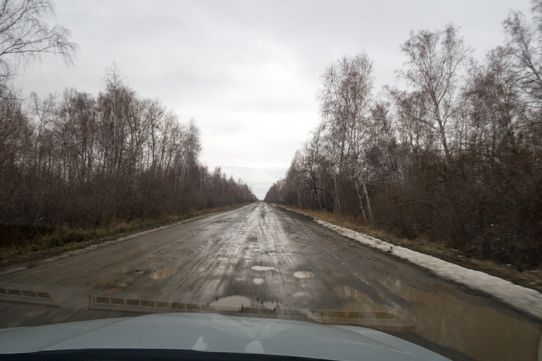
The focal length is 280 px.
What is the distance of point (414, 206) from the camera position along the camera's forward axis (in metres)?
12.6

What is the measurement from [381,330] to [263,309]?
161cm

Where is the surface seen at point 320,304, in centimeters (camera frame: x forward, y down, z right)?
(440, 193, 76)

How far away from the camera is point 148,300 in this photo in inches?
175

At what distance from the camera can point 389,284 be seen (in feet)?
18.1

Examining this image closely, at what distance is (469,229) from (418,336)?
7.81 m

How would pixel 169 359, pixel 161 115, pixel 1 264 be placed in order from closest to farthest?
pixel 169 359 → pixel 1 264 → pixel 161 115

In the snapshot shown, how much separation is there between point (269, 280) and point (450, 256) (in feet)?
21.2

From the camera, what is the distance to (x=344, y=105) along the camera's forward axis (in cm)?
2056

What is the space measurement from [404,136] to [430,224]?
15.9 meters

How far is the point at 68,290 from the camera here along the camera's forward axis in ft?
16.1

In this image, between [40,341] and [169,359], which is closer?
[169,359]

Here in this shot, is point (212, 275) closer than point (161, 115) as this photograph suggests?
Yes

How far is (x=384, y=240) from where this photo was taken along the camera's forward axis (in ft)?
38.3

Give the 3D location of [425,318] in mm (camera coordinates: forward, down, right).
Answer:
(3926, 1919, 2145)

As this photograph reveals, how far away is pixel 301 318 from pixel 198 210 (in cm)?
3205

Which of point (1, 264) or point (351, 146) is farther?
point (351, 146)

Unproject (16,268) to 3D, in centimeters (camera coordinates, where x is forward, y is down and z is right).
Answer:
(660, 206, -592)

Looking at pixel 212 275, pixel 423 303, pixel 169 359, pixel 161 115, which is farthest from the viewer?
pixel 161 115

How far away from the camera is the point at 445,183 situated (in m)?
10.8

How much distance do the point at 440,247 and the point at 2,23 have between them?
1645cm

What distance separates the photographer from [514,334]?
3492 mm

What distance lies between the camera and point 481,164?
940cm
